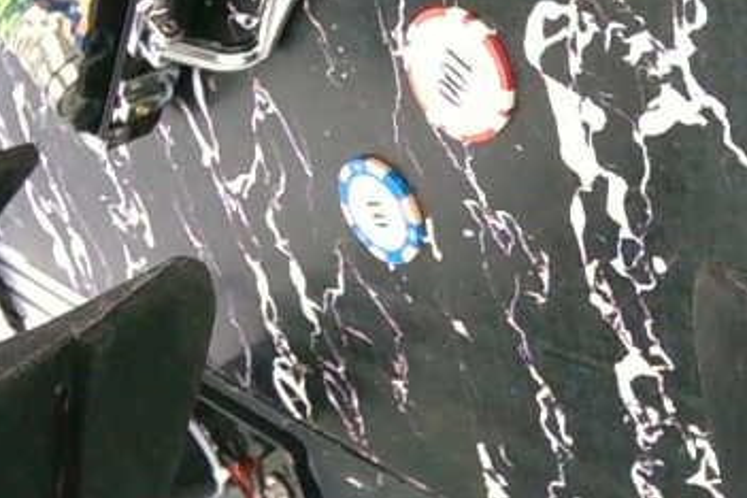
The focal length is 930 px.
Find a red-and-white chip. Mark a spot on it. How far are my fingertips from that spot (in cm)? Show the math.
Where the fingertips would meet: at (446, 278), depth ~ 14.9 cm
Red-and-white chip: at (452, 54), depth ~ 25.9 cm
Forward = object depth - fingertip depth = 25.9 - 14.9 = 11.0 cm
Right of the fingertips ~ -0.4 cm
Down from the fingertips ~ -5.0 cm
Straight-line distance = sqrt(forward**2 + right**2 + down**2) = sqrt(11.0**2 + (-0.4)**2 + (-5.0)**2) = 12.1 cm
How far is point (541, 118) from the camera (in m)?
0.250
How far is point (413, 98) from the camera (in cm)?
28.3
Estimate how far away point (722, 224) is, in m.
0.223
